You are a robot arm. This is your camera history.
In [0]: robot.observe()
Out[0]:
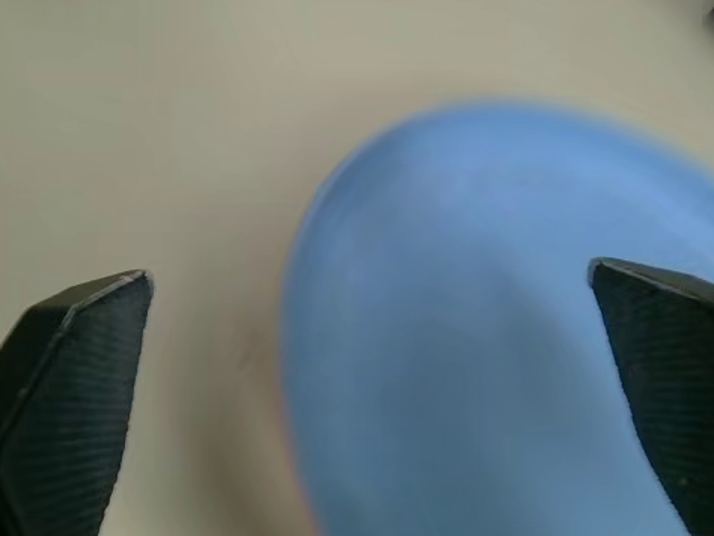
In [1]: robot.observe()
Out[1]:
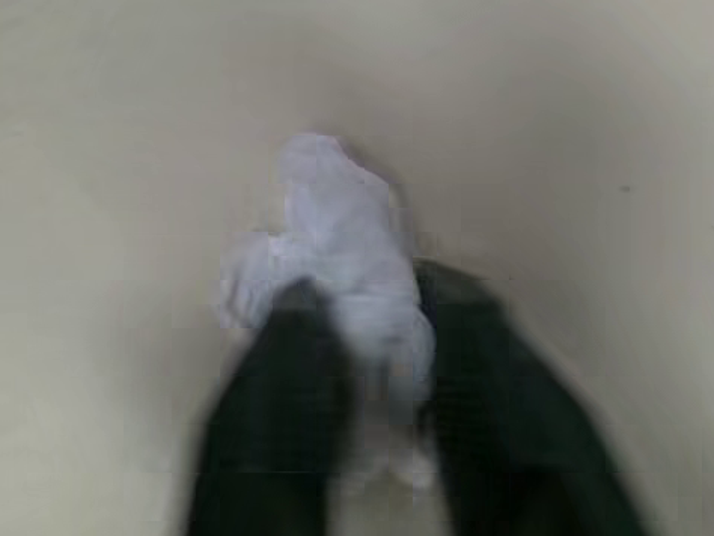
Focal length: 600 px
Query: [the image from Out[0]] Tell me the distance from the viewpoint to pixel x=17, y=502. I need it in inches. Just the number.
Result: 2.2
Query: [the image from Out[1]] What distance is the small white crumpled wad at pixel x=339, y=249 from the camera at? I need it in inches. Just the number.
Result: 3.5
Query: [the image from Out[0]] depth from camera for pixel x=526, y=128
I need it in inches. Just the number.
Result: 8.8
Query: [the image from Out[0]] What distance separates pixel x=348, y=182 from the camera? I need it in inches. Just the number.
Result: 7.3
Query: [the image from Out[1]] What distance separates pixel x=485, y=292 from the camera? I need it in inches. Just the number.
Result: 3.3
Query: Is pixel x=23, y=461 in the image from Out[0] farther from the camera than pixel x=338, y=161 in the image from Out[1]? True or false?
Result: False
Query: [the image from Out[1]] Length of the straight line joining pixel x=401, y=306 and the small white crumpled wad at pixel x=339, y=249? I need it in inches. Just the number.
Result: 0.5
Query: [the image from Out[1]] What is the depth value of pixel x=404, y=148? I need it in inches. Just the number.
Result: 4.5
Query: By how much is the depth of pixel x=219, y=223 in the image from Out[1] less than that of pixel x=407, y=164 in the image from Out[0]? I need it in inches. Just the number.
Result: 3.7
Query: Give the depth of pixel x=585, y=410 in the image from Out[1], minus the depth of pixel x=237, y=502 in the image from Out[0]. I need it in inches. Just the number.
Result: -2.5
